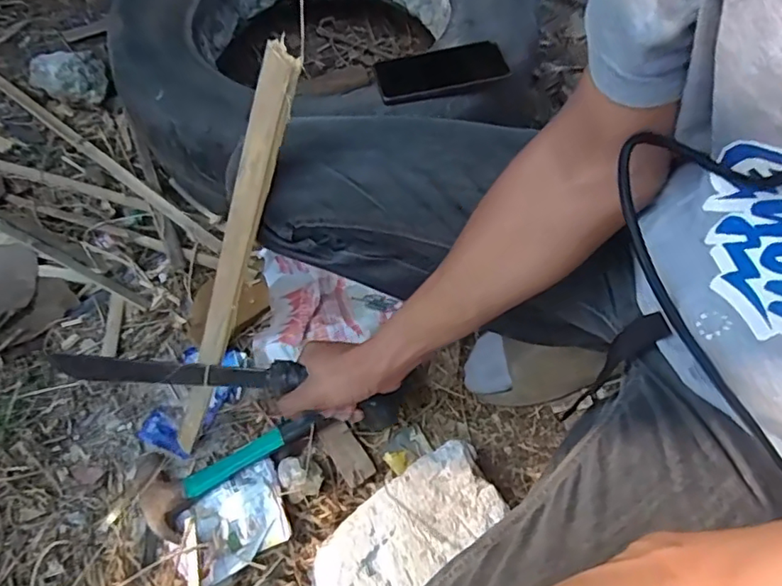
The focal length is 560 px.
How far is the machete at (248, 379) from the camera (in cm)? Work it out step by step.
Endpoints: (54, 355), (399, 414)
Real size ≈ 35.2 cm
Apparent size = sqrt((399 - 54)^2 + (414 - 355)^2) = 350 px
Distance = focal length * real size / apparent size = 560 * 35.2 / 350 = 56.3 cm
